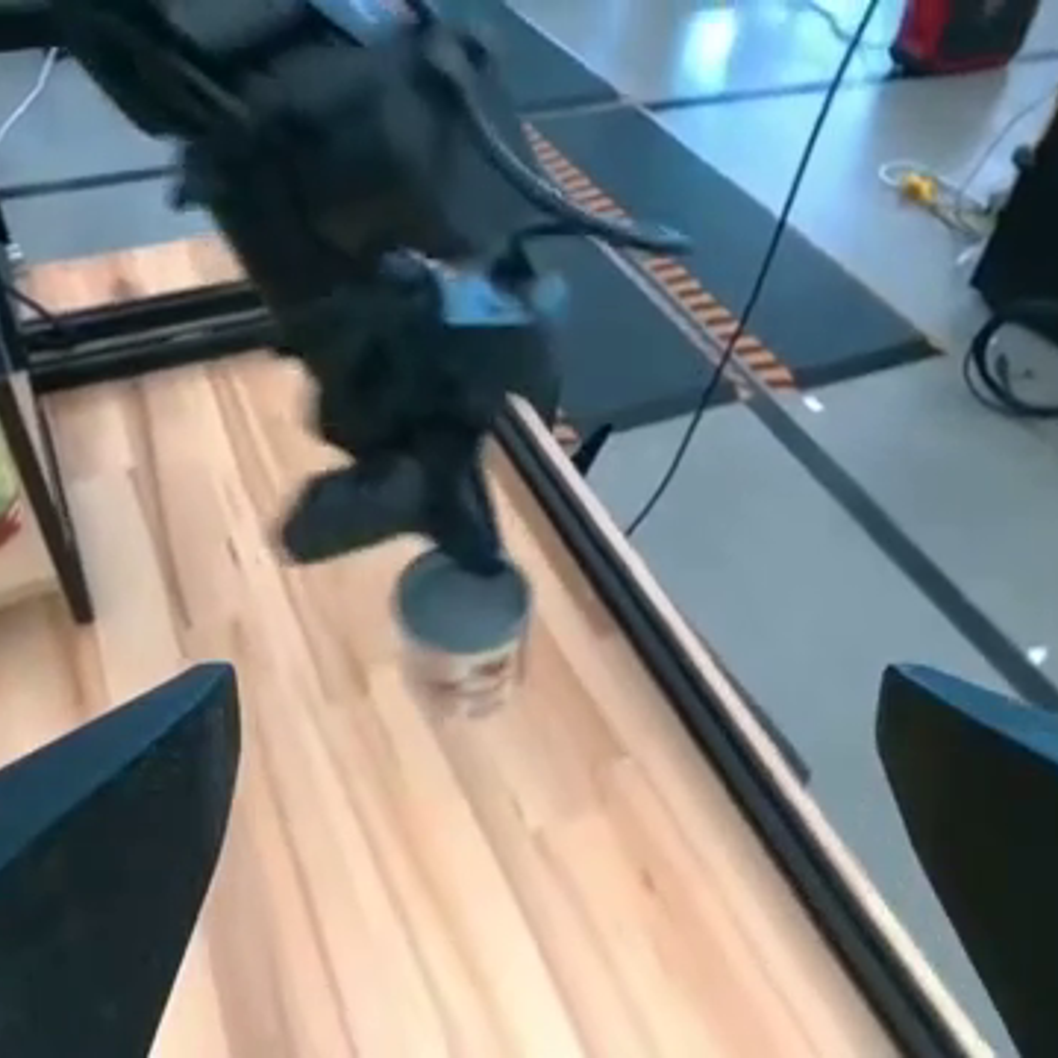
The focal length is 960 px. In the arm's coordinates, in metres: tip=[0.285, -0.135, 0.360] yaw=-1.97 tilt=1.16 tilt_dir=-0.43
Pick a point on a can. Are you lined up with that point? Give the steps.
Can: at (465, 636)
Where the gripper would land if lowered straight down: below the image
Offset right in the image ≈ -0.005 m
Offset up in the image ≈ 0.214 m
Image right, in the arm's axes = (cos(yaw), sin(yaw)) = (cos(-1.97), sin(-1.97)) = (-0.389, -0.921)
Image up, in the arm's axes = (-sin(yaw), cos(yaw)) = (0.921, -0.389)
Move = offset right · image right + offset up · image up = -0.005 · (-0.389, -0.921) + 0.214 · (0.921, -0.389) = (0.199, -0.079) m
New position = tip + move = (0.285, -0.135) + (0.199, -0.079) = (0.484, -0.214) m
Length of the move = √(0.199² + (-0.079)²) = 0.214 m
Lined up (within 0.02 m)? 0.214 ≥ 0.02, so no
